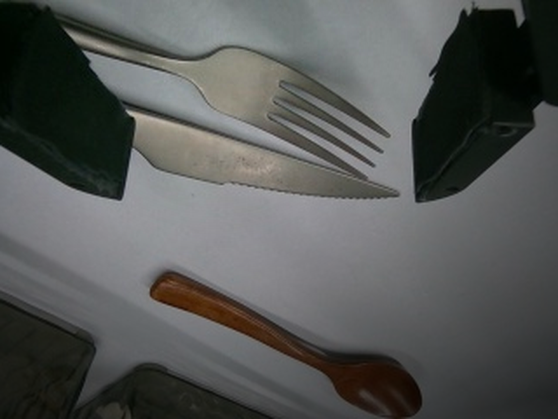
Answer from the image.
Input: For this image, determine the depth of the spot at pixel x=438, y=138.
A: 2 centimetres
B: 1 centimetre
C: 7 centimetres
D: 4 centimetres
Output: C
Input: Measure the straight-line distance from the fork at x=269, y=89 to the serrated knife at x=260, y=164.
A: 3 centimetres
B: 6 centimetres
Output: A
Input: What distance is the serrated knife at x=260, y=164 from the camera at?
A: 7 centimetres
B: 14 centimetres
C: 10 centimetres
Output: B
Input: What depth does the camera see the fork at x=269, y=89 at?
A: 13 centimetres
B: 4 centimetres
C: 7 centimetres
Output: A
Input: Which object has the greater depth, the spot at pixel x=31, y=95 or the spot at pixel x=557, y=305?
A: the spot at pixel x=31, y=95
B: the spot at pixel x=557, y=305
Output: B
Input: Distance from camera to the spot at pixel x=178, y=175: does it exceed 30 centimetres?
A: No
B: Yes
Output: A
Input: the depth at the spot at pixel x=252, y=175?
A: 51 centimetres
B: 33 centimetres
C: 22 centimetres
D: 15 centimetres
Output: D
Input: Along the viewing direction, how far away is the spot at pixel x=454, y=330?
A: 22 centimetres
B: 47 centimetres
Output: A
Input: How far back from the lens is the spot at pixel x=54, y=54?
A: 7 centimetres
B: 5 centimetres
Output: A
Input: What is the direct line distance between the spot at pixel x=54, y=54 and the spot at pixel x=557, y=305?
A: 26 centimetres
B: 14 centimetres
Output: A
